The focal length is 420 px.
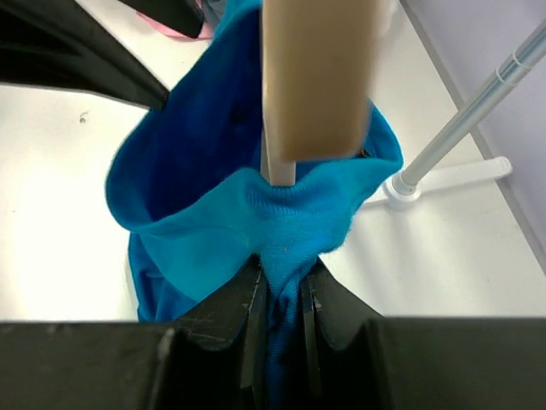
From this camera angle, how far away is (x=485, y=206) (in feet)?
2.015

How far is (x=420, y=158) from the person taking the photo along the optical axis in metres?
0.510

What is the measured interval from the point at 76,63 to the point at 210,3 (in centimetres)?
51.2

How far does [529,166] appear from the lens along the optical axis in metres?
0.603

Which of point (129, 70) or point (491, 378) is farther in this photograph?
point (129, 70)

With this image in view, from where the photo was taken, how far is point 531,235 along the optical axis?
610 millimetres

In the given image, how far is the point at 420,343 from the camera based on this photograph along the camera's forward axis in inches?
1.27

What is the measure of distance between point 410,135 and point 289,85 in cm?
60.1

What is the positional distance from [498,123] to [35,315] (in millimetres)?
691

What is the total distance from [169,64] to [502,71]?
1.460 feet

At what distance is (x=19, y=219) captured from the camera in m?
0.502

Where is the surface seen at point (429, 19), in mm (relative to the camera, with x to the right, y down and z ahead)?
(279, -330, 720)

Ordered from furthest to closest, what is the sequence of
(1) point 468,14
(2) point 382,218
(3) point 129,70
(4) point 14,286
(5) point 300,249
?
(1) point 468,14, (2) point 382,218, (4) point 14,286, (3) point 129,70, (5) point 300,249

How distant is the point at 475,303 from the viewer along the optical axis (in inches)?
21.89

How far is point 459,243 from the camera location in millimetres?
584

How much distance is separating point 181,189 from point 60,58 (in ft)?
0.310

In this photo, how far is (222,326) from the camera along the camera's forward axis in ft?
0.256

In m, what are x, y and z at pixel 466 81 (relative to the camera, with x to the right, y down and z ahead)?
(0.322, -0.205, 0.675)

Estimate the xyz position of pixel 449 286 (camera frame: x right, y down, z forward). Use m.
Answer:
(0.240, 0.110, 0.559)

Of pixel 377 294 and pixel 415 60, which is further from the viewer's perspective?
pixel 415 60

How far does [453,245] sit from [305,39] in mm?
574

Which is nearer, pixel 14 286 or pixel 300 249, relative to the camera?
pixel 300 249

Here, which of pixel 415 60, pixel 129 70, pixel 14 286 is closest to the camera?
pixel 129 70
